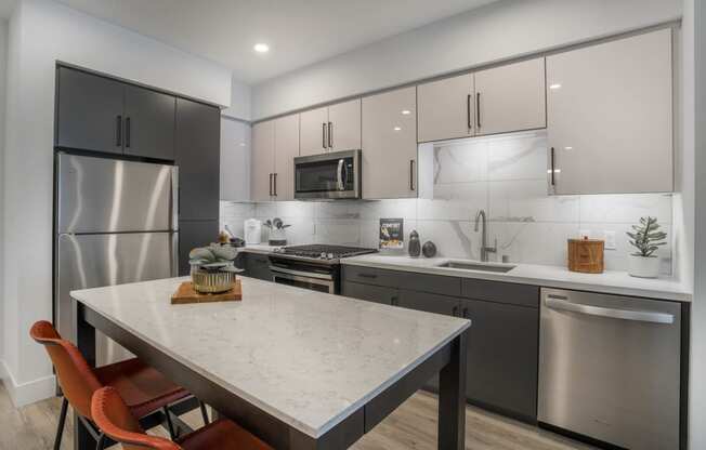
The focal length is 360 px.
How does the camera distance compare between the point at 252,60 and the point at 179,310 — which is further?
the point at 252,60

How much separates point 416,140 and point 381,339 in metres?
2.00

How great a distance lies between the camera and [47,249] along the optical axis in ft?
8.02

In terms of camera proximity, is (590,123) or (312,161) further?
(312,161)

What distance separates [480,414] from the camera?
7.38 feet

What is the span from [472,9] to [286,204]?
2646mm

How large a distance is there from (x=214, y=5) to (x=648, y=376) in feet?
11.0

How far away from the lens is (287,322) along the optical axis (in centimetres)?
127

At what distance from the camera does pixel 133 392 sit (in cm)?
143

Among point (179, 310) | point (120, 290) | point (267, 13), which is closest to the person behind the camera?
point (179, 310)

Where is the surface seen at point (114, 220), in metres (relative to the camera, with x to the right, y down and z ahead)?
(-1.80, -0.04, 2.72)

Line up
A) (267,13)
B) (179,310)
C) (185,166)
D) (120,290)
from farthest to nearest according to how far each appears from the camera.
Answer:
1. (185,166)
2. (267,13)
3. (120,290)
4. (179,310)

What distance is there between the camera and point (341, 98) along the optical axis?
3260 millimetres

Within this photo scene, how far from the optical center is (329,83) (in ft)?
10.9

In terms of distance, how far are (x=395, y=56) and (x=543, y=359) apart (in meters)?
2.39

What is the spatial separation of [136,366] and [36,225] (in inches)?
59.8

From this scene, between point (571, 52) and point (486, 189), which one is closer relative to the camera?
point (571, 52)

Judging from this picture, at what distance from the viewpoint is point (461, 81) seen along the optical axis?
8.42 ft

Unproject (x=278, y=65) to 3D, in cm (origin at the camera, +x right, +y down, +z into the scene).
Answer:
(-71, -154, 347)

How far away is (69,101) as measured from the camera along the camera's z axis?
8.28ft

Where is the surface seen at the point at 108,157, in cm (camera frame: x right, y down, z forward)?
(-187, -52, 277)

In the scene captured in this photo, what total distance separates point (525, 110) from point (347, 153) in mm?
1433

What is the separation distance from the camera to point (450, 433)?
47.5 inches
